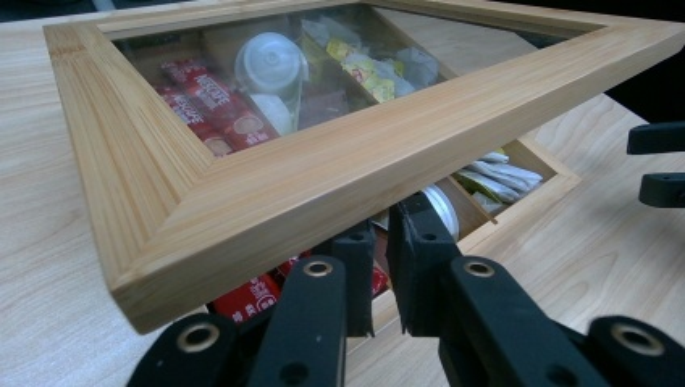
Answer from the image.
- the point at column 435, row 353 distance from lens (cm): 20.9
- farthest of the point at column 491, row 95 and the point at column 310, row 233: point at column 491, row 95
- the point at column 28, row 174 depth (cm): 22.9
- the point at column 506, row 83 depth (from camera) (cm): 12.4
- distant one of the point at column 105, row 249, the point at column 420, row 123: point at column 420, row 123
